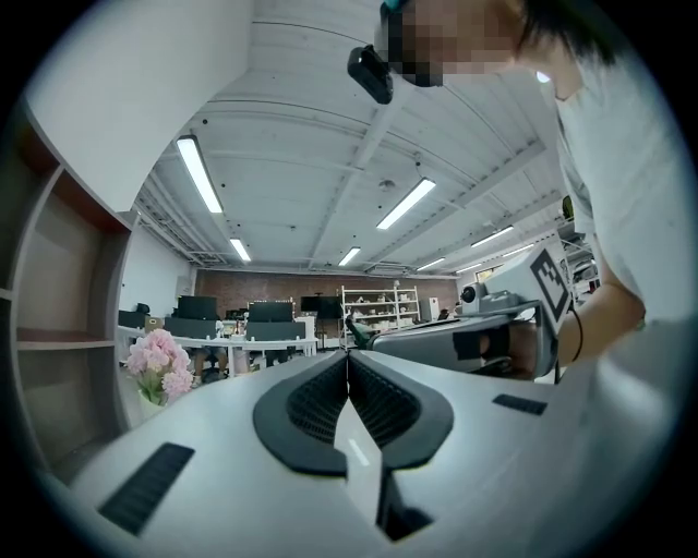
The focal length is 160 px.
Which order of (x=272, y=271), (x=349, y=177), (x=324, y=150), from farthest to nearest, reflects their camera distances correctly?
1. (x=272, y=271)
2. (x=349, y=177)
3. (x=324, y=150)

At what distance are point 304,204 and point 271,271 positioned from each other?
272.4 centimetres

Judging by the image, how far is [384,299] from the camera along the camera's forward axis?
5.009 meters

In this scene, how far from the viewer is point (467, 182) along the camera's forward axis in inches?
81.62

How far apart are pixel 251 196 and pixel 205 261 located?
330.2 cm

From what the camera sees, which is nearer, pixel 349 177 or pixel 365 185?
pixel 349 177

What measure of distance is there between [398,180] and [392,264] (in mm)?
3220

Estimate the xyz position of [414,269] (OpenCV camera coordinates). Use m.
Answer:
(2.231, -0.162, 5.139)

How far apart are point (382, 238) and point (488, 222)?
2.697 m

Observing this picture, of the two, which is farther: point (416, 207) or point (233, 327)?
point (416, 207)

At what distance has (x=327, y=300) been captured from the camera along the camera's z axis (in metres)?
4.774

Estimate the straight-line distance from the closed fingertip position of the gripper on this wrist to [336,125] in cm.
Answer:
199.7

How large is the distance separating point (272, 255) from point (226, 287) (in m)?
1.677

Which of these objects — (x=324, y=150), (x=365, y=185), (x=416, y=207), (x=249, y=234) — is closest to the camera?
(x=324, y=150)

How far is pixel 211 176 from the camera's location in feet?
5.331

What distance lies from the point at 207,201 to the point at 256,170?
0.729 m

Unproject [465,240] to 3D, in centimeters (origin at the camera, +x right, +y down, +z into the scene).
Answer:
(331.9, -96.6, 398.2)

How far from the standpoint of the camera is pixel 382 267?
16.817 feet

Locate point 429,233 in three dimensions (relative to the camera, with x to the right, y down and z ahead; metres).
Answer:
(2.003, -0.997, 3.691)

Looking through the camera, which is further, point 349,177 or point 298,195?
point 298,195

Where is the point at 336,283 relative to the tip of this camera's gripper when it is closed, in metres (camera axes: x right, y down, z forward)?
(-0.322, 0.230, 4.885)

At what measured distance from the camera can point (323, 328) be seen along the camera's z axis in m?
4.602

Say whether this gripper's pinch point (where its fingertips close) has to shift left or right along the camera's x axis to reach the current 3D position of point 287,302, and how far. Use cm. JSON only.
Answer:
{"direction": "left", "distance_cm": 84.7}

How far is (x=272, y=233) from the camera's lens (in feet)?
10.834

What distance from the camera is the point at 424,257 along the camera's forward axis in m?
5.101

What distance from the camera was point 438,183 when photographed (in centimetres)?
216.8

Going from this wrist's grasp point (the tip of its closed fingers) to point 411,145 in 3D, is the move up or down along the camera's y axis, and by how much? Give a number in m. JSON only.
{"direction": "up", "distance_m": 1.577}
